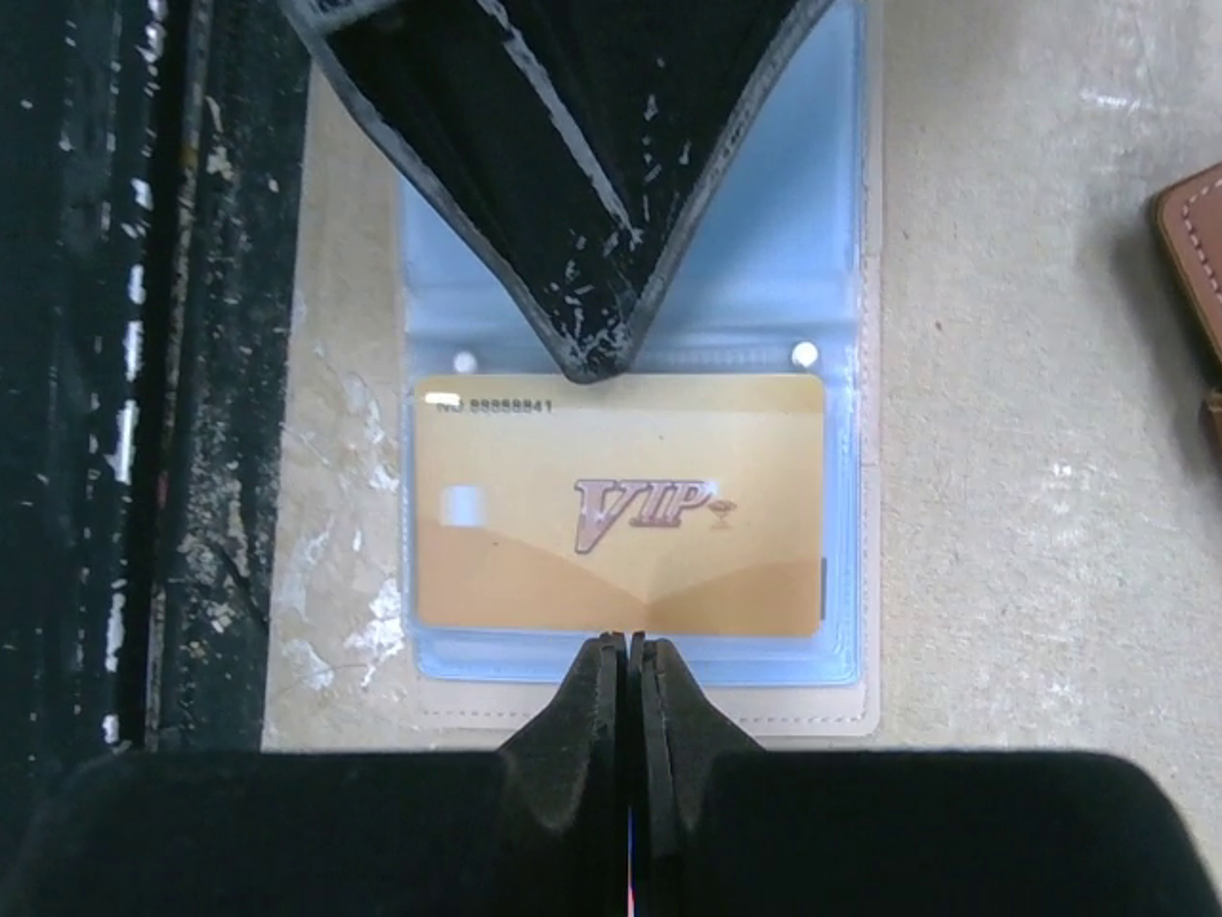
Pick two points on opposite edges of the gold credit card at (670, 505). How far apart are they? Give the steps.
True span ~ 8.5 cm
Endpoints: (415, 505), (820, 505)
Span in pixels = 820 - 415 = 405 px
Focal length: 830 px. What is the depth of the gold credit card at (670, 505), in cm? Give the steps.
Depth = focal length * true span / span in pixels = 830 * 8.5 / 405 = 17.4 cm
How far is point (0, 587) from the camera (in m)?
0.196
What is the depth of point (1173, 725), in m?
0.175
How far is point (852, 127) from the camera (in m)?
0.165
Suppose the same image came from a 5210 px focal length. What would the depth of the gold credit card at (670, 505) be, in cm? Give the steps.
Depth = focal length * true span / span in pixels = 5210 * 8.5 / 405 = 109.3 cm
